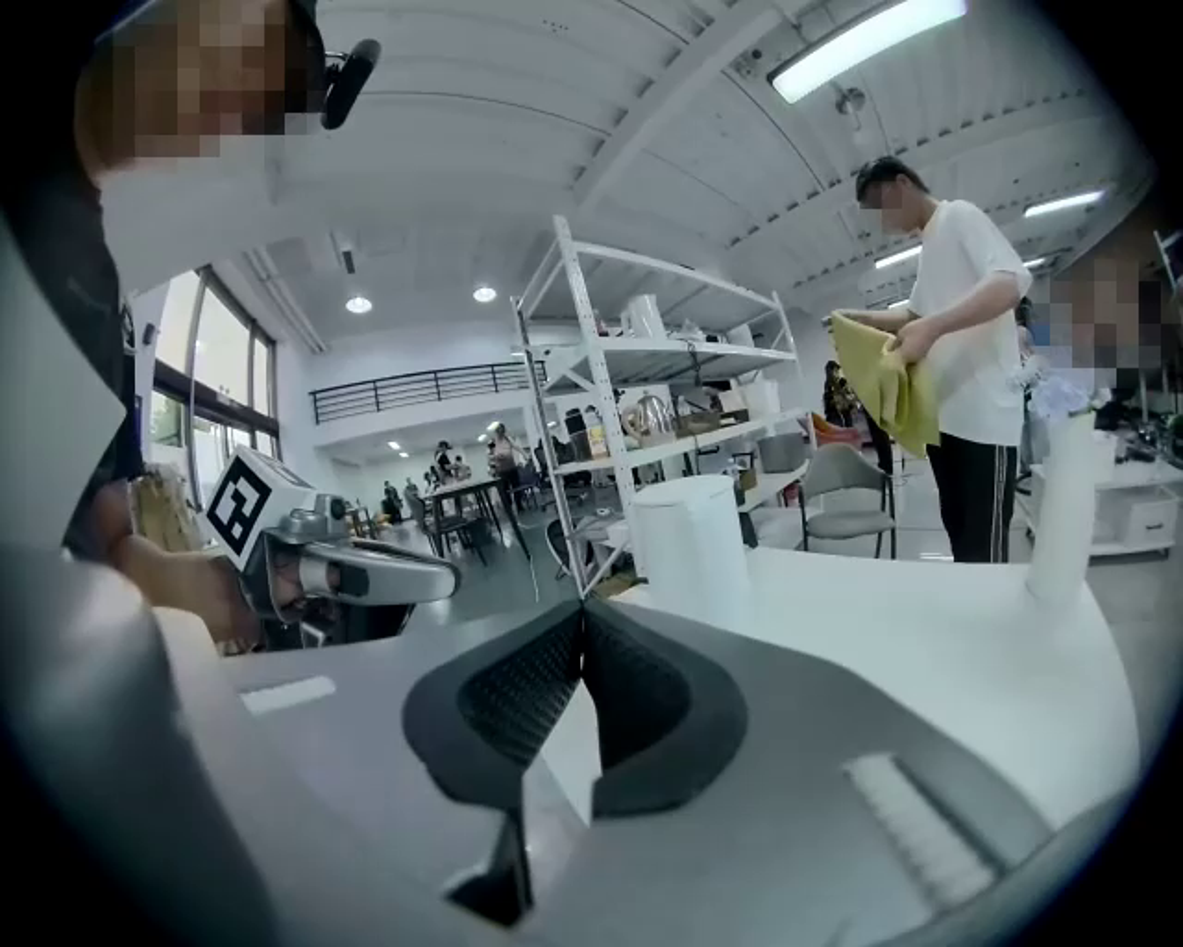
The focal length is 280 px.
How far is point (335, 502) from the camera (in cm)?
17.4
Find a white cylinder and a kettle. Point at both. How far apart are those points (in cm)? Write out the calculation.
White cylinder: at (688, 520), depth ≈ 28.9 cm
Kettle: at (651, 418), depth ≈ 110.9 cm
Gap across the image ≈ 28.5 cm
Depth gap = 110.9 − 28.9 = 82.0 cm
Straight-line distance = √(gap across the image² + depth gap²) = √(28.5² + 82.0²) = 86.8 cm
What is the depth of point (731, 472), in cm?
136.9
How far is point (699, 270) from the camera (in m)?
2.379
